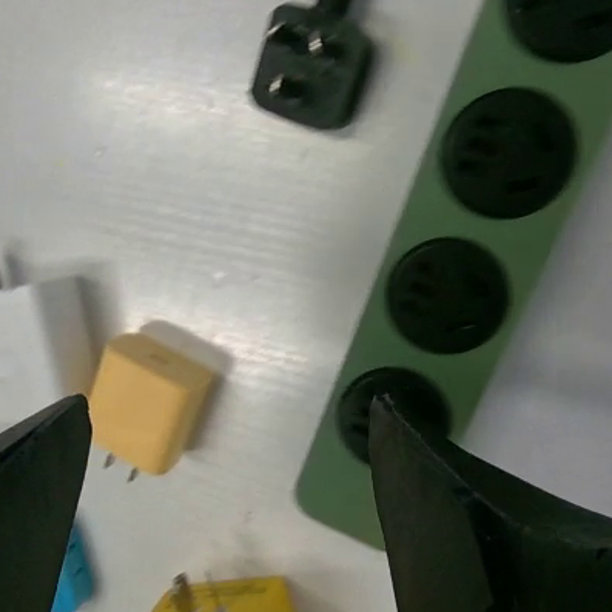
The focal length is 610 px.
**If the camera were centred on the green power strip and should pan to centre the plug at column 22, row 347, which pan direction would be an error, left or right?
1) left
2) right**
2) right

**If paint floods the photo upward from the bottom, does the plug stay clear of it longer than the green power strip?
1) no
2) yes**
1) no

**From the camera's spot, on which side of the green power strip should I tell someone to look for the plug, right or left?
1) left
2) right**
1) left

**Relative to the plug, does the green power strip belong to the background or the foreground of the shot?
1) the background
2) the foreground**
2) the foreground

